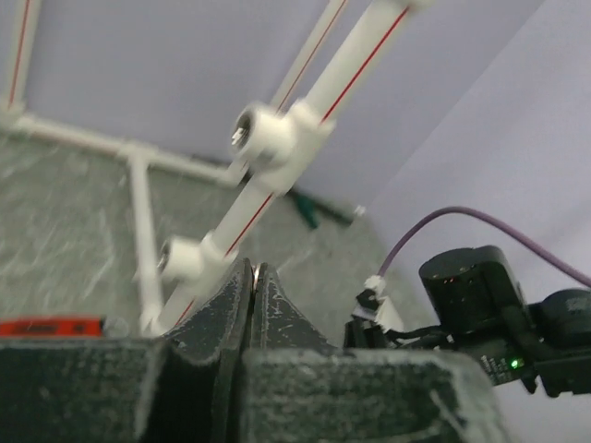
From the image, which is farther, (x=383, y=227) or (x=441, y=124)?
(x=383, y=227)

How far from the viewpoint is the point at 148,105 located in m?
0.660

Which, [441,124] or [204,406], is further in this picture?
[441,124]

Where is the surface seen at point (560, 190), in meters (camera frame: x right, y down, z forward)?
(0.484, -0.056, 0.751)

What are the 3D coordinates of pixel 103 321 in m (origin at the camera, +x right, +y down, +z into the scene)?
(-0.212, 0.111, 0.427)

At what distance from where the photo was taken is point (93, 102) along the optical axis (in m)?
0.619

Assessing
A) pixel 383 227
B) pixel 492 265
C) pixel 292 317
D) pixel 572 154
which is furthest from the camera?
pixel 383 227

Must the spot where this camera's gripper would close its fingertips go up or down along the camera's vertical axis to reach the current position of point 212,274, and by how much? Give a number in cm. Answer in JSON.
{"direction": "down", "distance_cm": 2.9}

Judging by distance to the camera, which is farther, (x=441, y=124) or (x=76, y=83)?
(x=441, y=124)

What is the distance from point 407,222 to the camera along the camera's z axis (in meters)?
0.990

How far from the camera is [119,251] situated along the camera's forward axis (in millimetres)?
525

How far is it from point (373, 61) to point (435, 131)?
2.570 feet

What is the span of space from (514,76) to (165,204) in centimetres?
74.8

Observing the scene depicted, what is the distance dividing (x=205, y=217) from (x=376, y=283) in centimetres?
33.5

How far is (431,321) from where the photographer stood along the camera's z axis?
83.4 centimetres

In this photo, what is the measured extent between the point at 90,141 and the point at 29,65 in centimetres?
13.4

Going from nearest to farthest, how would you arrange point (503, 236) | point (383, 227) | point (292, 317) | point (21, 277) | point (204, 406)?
point (204, 406)
point (292, 317)
point (21, 277)
point (503, 236)
point (383, 227)

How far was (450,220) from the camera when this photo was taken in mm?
905

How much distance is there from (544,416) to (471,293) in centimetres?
56.4

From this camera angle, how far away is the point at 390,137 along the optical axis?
94.2 cm

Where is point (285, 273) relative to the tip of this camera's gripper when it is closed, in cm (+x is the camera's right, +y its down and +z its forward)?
(-0.4, 7.2, 53.9)

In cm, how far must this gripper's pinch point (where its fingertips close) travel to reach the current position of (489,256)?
24.9

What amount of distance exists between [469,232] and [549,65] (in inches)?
13.99

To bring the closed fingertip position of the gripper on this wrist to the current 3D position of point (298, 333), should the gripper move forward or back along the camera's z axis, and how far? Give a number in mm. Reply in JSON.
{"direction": "back", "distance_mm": 66}

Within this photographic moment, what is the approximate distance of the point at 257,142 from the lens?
0.262 metres

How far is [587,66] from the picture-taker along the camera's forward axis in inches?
29.41

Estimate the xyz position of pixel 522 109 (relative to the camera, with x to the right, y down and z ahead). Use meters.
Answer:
(0.456, -0.226, 0.823)
